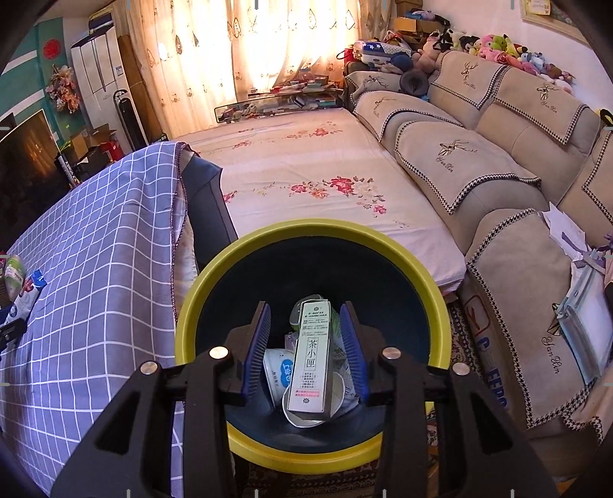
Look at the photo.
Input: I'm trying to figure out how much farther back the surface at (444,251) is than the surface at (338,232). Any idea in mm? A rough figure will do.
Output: 529
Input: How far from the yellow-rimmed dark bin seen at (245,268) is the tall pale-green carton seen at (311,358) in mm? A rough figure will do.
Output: 112
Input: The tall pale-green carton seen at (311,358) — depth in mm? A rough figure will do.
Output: 193
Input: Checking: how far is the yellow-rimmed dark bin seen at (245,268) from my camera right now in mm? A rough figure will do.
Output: 240
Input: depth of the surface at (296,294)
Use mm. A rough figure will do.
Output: 285
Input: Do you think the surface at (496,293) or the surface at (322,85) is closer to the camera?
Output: surface at (496,293)
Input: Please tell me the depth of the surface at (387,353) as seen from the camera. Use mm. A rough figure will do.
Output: 75
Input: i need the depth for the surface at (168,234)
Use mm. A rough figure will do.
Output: 255
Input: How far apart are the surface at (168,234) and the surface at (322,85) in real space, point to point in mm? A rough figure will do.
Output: 2327
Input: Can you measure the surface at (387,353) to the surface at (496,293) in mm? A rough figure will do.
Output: 701
